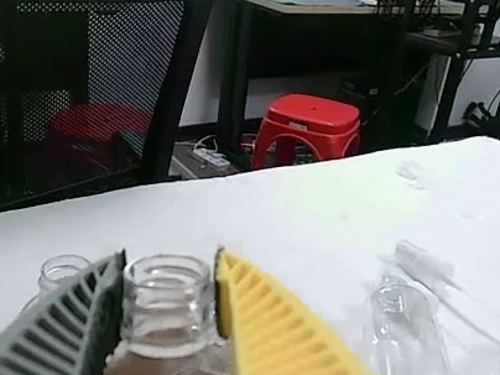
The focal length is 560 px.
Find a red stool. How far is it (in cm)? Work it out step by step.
Position in the image: (322, 123)
Edge pixels: (258, 133), (359, 120)
Size in the image = √((359 − 258)² + (133 − 120)²) = 102 px
Real size ≈ 30.8 cm
Distance = focal length × real size ÷ size in the image = 560 × 30.8 ÷ 102 = 169.1 cm
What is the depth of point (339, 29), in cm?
234.1
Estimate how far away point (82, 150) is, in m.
0.56
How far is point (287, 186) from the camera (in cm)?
49.1
